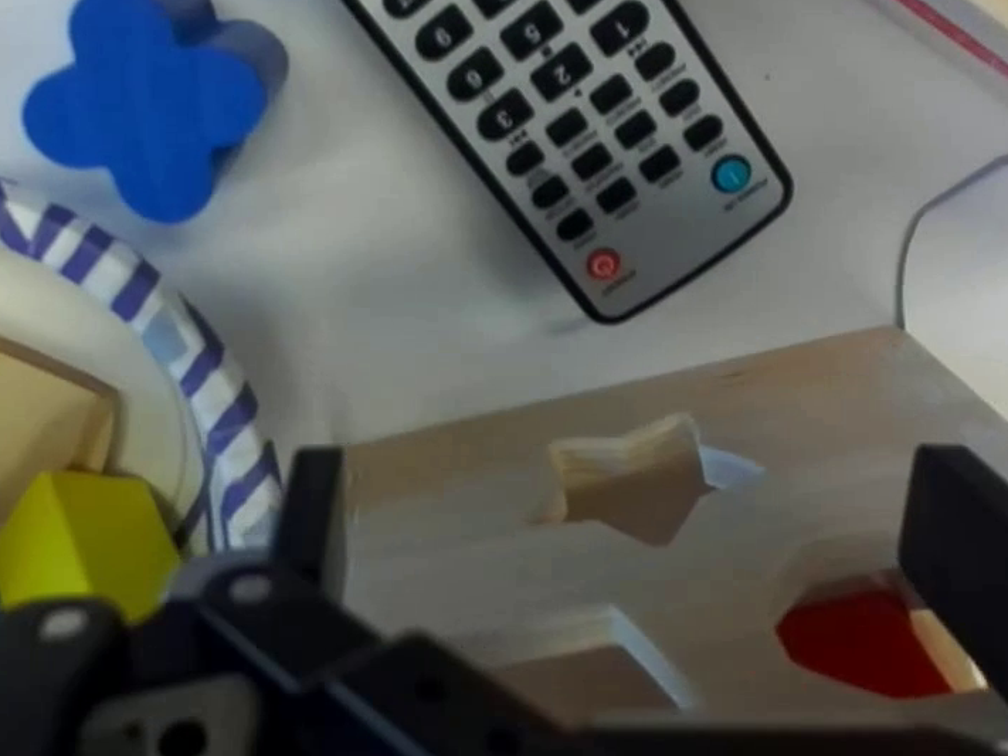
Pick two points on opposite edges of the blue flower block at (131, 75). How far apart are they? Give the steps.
Physical size ≈ 3.3 cm
Endpoints: (66, 34), (240, 144)
Apparent size = sqrt((240 - 66)^2 + (144 - 34)^2) = 206 px
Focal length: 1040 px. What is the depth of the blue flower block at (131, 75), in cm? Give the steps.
Distance = focal length * physical size / apparent size = 1040 * 3.3 / 206 = 16.7 cm
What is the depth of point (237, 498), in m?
0.215
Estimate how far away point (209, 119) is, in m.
0.179
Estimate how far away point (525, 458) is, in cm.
22.7
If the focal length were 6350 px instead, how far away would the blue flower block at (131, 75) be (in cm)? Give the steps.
Distance = focal length * physical size / apparent size = 6350 * 3.3 / 206 = 101.7 cm
